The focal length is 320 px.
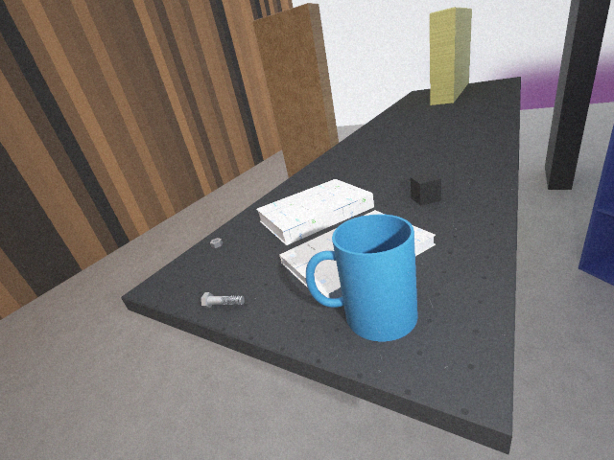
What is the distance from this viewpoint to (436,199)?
1.940 ft

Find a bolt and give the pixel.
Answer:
(221, 300)

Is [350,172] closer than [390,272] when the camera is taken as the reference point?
No

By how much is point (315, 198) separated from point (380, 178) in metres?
0.198

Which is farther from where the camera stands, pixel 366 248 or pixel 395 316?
pixel 366 248

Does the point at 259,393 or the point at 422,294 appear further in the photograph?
the point at 259,393

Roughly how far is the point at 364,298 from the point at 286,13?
2298 mm

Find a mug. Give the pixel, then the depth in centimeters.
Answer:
(372, 276), 30.0 centimeters

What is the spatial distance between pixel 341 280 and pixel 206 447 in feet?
3.410

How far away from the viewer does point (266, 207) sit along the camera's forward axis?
65.0 centimetres

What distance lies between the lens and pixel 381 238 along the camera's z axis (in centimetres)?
36.6

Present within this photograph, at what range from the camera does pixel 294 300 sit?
42.6 cm

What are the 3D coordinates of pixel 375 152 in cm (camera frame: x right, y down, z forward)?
(20.1, -22.6, 93.6)

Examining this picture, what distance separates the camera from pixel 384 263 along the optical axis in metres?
0.292

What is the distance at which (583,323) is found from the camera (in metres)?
1.184

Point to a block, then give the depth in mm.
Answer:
(426,189), 578 mm

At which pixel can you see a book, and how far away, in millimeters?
(314, 210), 593 millimeters

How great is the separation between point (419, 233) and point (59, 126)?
2.629m

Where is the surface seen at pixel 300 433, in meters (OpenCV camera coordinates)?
(-0.020, 0.656, 1.031)

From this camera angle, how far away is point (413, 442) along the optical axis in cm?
94.6

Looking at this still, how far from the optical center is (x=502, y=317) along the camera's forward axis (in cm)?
33.7
